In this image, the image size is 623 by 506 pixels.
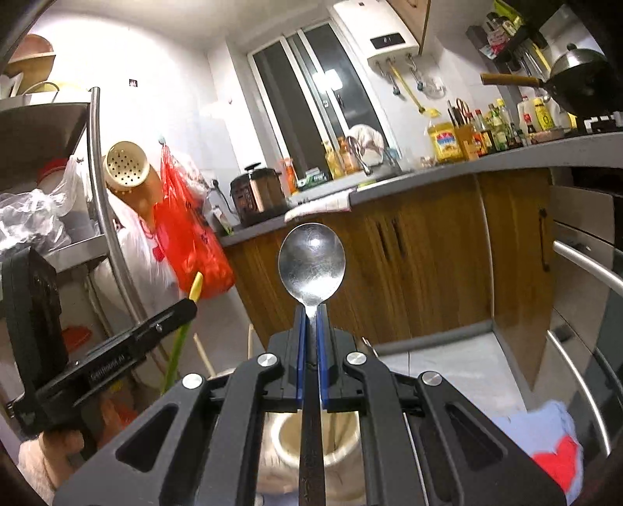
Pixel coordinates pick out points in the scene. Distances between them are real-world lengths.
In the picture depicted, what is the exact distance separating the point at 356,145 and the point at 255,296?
3.065 ft

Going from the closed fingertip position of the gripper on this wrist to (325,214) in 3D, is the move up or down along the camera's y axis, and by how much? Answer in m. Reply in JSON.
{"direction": "up", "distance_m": 0.201}

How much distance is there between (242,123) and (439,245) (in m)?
1.389

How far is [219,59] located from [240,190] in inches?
48.41

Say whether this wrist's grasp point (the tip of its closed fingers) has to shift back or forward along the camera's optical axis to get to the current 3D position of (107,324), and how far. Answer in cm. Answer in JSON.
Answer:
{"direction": "forward", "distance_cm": 40.7}

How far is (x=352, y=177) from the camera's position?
1410mm

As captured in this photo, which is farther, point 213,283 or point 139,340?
point 213,283

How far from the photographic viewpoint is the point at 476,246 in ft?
2.581

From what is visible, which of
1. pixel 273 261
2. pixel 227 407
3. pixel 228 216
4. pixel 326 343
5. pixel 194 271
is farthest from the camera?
pixel 228 216

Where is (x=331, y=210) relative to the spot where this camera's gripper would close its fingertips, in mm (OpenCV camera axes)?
(89, -209, 779)

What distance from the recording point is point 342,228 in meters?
0.949

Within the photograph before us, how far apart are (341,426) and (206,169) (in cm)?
135.1

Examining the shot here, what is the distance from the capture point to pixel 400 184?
2.656 ft

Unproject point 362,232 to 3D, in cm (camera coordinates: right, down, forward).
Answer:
(21.4, -9.2, 92.6)

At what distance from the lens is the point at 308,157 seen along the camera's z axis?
5.247 feet

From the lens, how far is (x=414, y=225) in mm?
853

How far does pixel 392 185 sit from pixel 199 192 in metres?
0.771

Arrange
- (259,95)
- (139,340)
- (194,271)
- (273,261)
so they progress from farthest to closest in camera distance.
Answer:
(259,95) → (273,261) → (194,271) → (139,340)

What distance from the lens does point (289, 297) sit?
3.698 ft

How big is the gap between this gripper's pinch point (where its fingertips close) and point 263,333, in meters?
1.227

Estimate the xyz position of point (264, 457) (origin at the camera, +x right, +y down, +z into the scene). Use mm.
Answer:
(-40, 183, 156)

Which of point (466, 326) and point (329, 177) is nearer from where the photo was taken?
point (466, 326)

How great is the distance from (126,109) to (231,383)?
4.119 feet

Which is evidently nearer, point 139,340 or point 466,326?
point 139,340

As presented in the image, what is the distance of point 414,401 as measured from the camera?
0.062 m

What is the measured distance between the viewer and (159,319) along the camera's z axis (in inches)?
5.81

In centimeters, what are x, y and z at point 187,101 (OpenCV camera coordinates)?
(-73.6, -93.5, 109.4)
